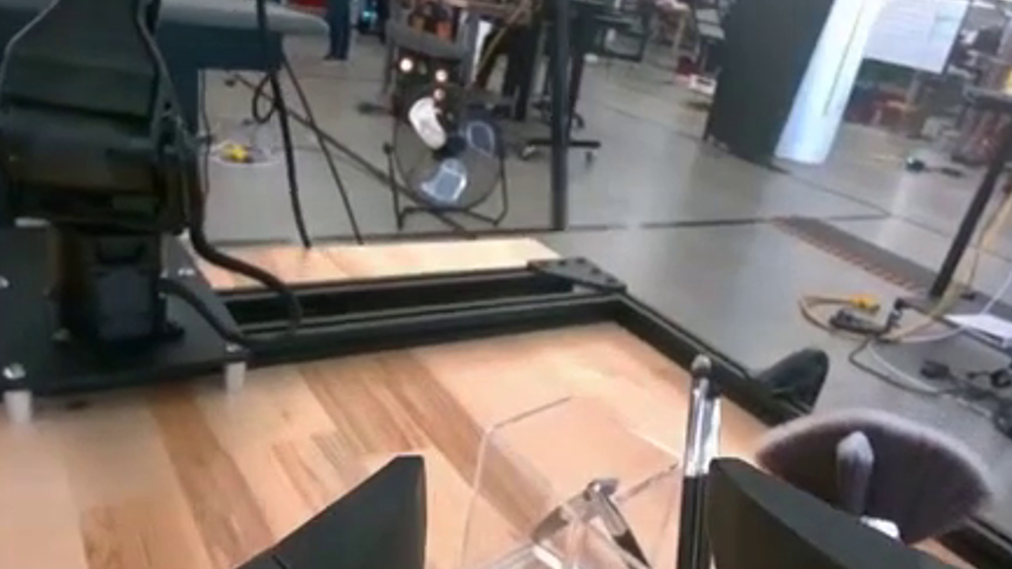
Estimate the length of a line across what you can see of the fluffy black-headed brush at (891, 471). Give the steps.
True size ~ 6.2 cm
Opposite edges: (794, 421), (972, 512)
Size in the image = sqrt((972 - 794)**2 + (512 - 421)**2) = 200 px
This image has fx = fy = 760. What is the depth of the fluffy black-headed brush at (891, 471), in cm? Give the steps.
Depth = focal length * true size / size in the image = 760 * 6.2 / 200 = 23.6 cm
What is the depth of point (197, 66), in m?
0.82
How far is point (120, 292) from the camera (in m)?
0.39
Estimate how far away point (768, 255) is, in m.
3.66
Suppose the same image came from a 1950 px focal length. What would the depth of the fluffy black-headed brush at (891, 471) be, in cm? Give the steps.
Depth = focal length * true size / size in the image = 1950 * 6.2 / 200 = 60.5 cm
